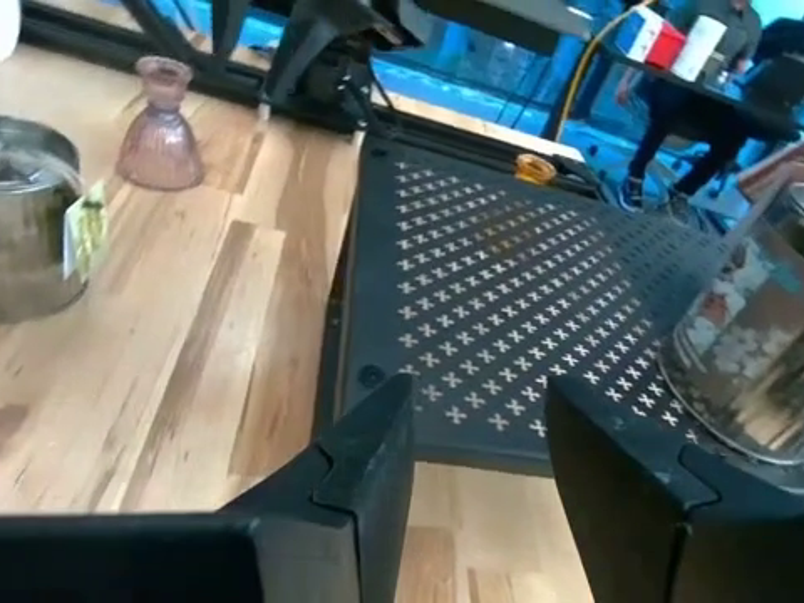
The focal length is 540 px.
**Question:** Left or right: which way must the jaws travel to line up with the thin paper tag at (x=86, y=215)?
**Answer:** left

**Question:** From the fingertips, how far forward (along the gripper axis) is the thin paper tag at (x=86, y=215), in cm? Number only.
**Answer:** 20.1

